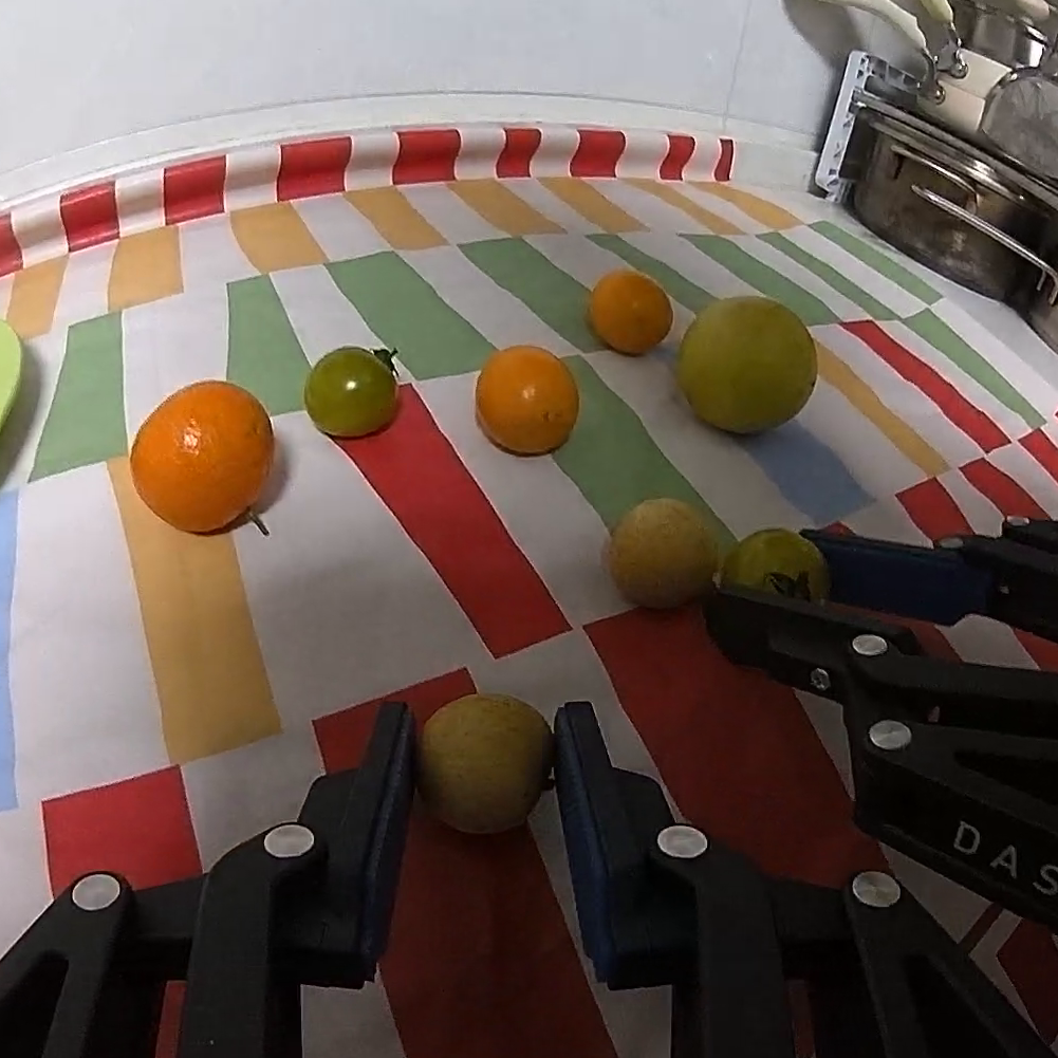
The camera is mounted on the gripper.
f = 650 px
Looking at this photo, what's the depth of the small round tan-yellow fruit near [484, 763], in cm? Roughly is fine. Roughly 10 centimetres from the viewpoint.
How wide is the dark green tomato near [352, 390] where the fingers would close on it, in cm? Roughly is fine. I'd put it at 3 centimetres.
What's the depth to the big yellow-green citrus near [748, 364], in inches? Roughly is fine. The depth is 8 inches.
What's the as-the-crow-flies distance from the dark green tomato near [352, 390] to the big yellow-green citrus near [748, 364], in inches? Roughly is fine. It's about 5 inches.
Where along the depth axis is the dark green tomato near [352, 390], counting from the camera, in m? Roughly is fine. Its depth is about 0.19 metres.
